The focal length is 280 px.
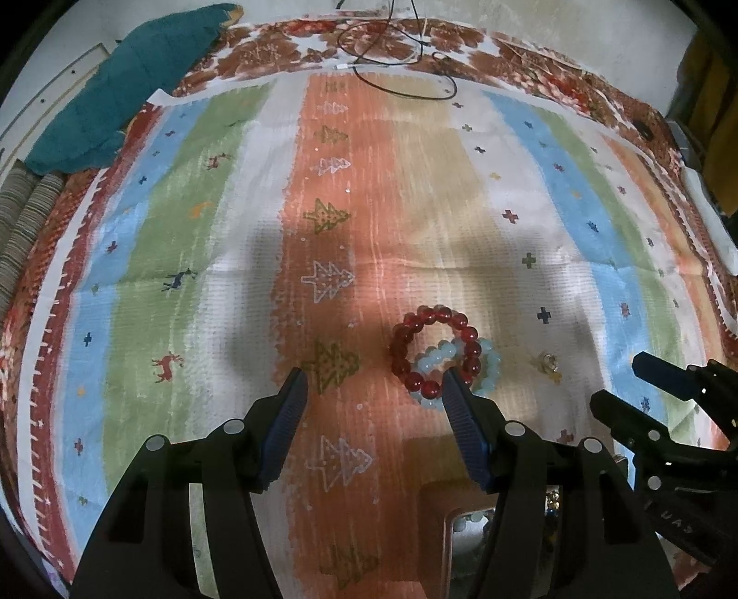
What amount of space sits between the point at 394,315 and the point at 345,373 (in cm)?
5.8

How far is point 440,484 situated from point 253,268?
0.221 meters

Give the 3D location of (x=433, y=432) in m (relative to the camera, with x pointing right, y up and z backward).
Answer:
(0.042, -0.091, -0.184)

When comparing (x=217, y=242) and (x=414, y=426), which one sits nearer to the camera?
(x=414, y=426)

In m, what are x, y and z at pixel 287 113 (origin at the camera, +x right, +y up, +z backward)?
(-0.119, 0.263, -0.313)

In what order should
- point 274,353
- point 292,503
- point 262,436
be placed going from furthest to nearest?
point 274,353, point 292,503, point 262,436

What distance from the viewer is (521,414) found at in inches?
7.57

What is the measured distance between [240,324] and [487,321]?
0.646 feet

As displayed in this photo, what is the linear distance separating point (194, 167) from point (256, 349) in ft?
0.837

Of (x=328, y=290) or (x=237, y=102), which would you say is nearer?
(x=328, y=290)

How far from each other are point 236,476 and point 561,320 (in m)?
0.272

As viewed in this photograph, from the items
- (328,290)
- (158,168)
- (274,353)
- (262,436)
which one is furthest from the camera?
(158,168)

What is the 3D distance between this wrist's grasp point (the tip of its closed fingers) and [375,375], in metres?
0.067

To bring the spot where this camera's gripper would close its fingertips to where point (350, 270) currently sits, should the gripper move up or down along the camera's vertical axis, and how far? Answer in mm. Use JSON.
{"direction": "up", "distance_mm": 62}

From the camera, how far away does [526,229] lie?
262 mm

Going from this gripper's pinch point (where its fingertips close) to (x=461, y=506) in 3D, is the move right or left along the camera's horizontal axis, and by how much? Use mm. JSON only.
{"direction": "right", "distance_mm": 46}

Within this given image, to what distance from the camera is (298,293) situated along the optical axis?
21.4cm

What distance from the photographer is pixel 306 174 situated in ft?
0.869

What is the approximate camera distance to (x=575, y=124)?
41.7cm

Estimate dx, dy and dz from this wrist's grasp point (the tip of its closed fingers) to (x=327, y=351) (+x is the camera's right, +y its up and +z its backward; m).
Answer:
(-0.033, 0.001, -0.068)

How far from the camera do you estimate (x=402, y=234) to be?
24.7 cm

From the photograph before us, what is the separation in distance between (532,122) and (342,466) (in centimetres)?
57.0

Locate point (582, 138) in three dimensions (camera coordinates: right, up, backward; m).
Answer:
(0.432, 0.344, -0.392)

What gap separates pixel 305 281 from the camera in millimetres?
219

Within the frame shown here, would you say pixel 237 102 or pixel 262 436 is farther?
pixel 237 102

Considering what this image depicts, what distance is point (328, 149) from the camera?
28.5 cm

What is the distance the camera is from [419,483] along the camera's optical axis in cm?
16.8
